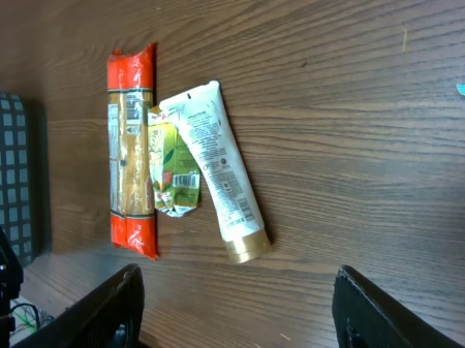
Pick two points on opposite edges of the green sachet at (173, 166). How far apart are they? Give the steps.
True size ≈ 12.2 cm
Opposite edges: (168, 120), (180, 216)
Size in pixels = √((180 - 168)² + (216 - 120)²) = 97 px
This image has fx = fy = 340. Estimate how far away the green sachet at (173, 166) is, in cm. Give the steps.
Depth = focal length · true size / size in pixels = 340 · 12.2 / 97 = 42.8 cm
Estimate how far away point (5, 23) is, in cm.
77.7
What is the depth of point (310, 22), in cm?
34.0
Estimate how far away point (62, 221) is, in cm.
66.8
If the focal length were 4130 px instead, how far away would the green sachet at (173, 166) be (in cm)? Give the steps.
Depth = focal length · true size / size in pixels = 4130 · 12.2 / 97 = 519.4 cm
